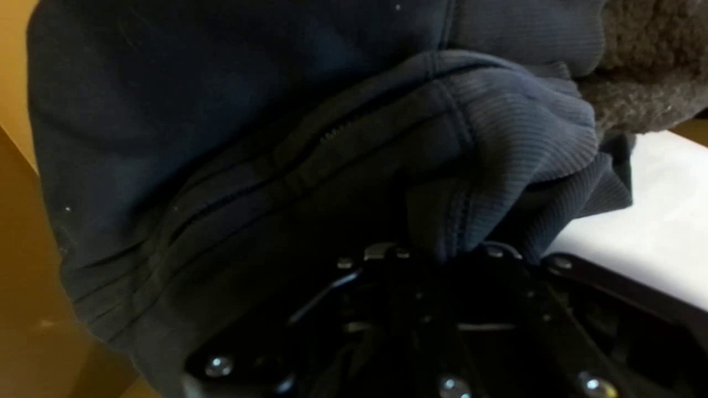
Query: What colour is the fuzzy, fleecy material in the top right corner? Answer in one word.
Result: Brown
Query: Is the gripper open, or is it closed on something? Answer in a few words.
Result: Closed on dark fabric
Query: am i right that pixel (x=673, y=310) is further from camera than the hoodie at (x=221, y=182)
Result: no
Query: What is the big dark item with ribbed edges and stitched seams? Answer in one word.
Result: Clothing
